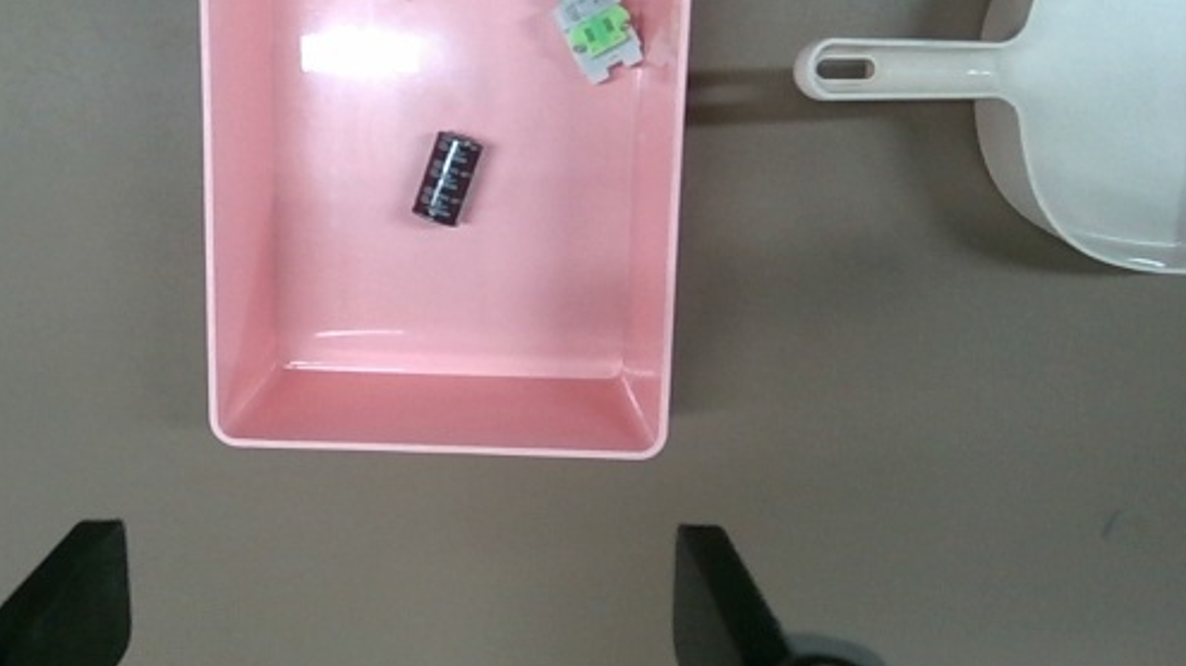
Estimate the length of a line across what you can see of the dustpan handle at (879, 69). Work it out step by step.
True size ≈ 11.6 cm
Edges: (794, 69), (995, 69)
Size in the image = 995 − 794 = 201 px
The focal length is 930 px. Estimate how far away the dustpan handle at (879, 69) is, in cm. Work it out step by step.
Depth = focal length × true size ÷ size in the image = 930 × 11.6 ÷ 201 = 53.7 cm
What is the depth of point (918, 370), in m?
0.576
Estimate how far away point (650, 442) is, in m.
0.488
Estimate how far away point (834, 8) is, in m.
0.548
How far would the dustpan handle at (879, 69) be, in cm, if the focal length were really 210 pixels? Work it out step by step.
Depth = focal length × true size ÷ size in the image = 210 × 11.6 ÷ 201 = 12.1 cm
